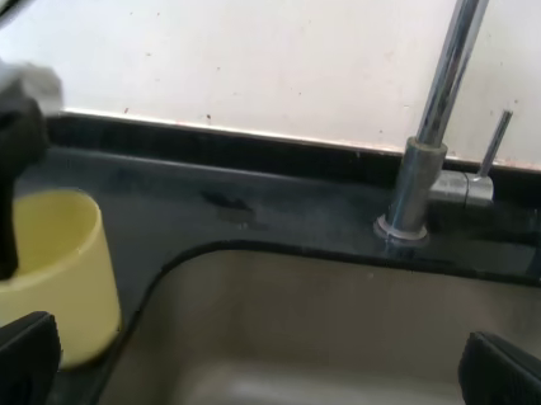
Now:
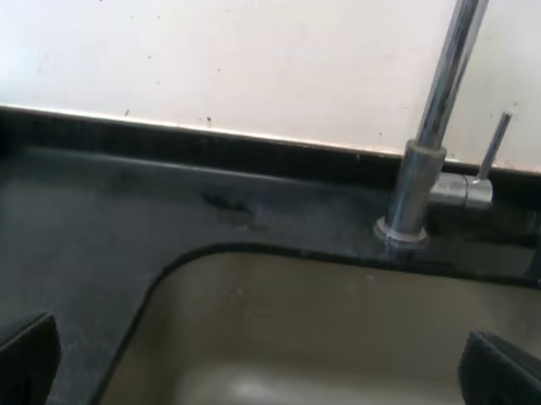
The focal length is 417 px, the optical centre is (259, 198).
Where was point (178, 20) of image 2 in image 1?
[177, 17]
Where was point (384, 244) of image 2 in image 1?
[384, 242]
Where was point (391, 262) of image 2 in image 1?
[392, 260]
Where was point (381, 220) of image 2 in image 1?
[382, 218]
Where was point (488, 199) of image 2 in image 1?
[488, 197]
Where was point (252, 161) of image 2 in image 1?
[251, 159]
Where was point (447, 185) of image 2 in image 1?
[448, 183]
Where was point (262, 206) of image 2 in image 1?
[262, 204]
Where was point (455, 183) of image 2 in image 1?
[455, 181]
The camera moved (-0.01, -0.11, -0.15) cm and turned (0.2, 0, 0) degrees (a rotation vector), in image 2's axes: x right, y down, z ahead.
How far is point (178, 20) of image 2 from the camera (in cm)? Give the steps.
Same point in image 1: (177, 17)
Lens distortion: small
Corrected for the turn = (177, 17) rotated by (-0.2, 0, 0) degrees = (177, 19)
Shift in x = 177 - 178 = -1 px, too small to triangulate
Depth by eye ≈ 45.0 cm
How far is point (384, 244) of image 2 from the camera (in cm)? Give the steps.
Same point in image 1: (384, 242)
Lens distortion: small
Corrected for the turn = (384, 242) rotated by (-0.2, 0, 0) degrees = (384, 243)
Shift in y = 243 - 244 = -1 px, too small to triangulate
Depth by eye ≈ 40.7 cm
